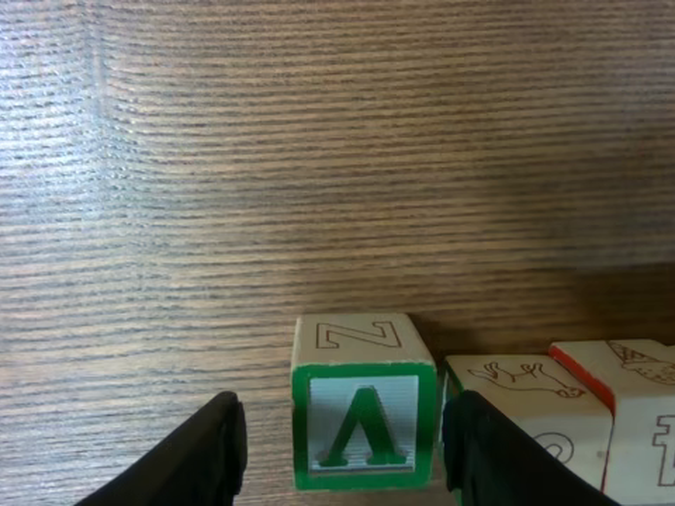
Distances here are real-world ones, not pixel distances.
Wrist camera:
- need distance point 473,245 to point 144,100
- 3.5 in.
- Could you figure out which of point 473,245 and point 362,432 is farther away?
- Point 473,245.
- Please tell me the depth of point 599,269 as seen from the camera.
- 4.8 in.
